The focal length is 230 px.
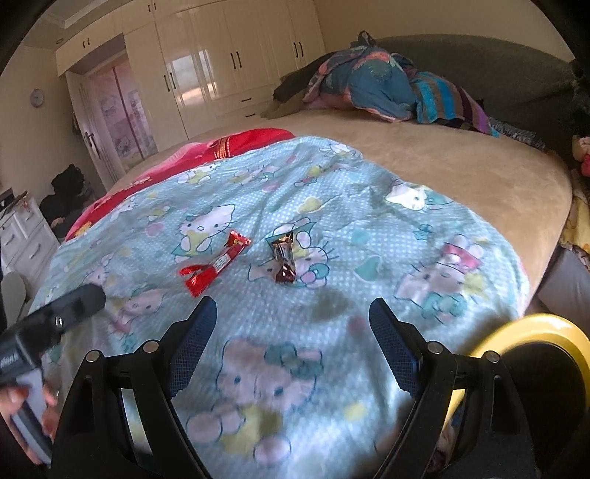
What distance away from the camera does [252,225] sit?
1.062 feet

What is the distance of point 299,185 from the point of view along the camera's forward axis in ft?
1.20

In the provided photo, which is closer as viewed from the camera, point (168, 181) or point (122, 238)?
point (122, 238)

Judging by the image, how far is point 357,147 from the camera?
593 millimetres

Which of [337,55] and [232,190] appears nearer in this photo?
[232,190]

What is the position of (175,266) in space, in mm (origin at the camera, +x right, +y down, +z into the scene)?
(-170, 37, 296)

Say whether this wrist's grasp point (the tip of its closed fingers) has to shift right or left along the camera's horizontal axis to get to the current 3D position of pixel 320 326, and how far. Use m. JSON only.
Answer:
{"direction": "right", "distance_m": 0.022}

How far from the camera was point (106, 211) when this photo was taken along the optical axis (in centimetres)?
52.4

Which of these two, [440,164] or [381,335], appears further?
[440,164]

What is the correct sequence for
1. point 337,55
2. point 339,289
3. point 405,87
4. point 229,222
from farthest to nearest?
point 337,55
point 405,87
point 229,222
point 339,289

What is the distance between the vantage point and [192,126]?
2224 millimetres

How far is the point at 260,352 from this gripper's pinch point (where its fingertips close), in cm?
7.3

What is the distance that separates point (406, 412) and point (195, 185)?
553 millimetres

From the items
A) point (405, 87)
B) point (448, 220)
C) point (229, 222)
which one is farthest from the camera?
point (405, 87)

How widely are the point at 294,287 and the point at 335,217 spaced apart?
11.0 cm

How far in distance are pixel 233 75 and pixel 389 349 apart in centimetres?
288.2

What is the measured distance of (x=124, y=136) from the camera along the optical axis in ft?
7.99

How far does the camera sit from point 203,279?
0.743 feet

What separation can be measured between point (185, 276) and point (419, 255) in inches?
10.93

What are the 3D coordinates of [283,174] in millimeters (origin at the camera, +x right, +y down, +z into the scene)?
(-19, -129, 424)

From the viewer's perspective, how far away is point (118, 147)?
2.47 m

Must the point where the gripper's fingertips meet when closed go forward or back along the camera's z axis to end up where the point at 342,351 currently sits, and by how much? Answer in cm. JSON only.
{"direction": "forward", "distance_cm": 3.3}

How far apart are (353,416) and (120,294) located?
0.33 meters

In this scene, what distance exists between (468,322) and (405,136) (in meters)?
0.68

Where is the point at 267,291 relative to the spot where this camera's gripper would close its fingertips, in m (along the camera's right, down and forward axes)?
(-0.027, 0.013, 0.091)

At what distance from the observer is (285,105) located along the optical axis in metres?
1.31

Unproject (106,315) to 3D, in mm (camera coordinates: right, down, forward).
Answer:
(-264, 104, 224)
